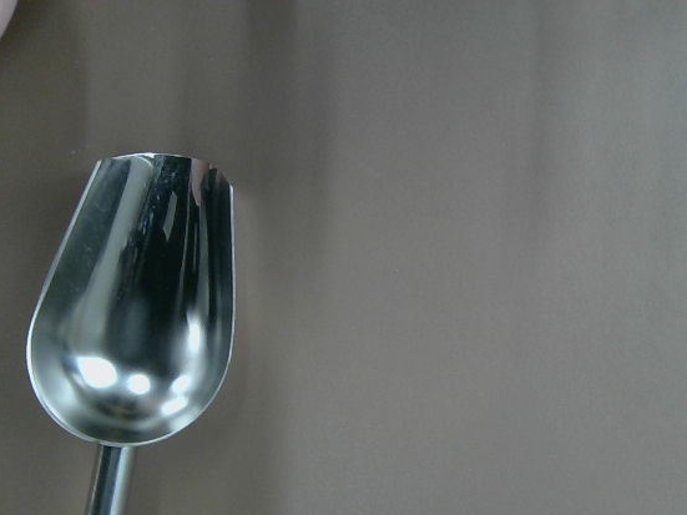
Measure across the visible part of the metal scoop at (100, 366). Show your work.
Real size: about 9.2 cm
Edge pixels: (27, 340), (208, 404)
Size in the image = sqrt((208 - 27)^2 + (404 - 340)^2) = 192 px
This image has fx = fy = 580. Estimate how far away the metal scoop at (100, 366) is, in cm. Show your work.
Distance = focal length * real size / size in the image = 580 * 9.2 / 192 = 27.8 cm
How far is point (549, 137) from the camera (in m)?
0.31
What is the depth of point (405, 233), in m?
0.31
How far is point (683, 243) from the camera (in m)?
0.31
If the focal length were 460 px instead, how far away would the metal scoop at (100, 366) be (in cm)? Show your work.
Distance = focal length * real size / size in the image = 460 * 9.2 / 192 = 22.0 cm
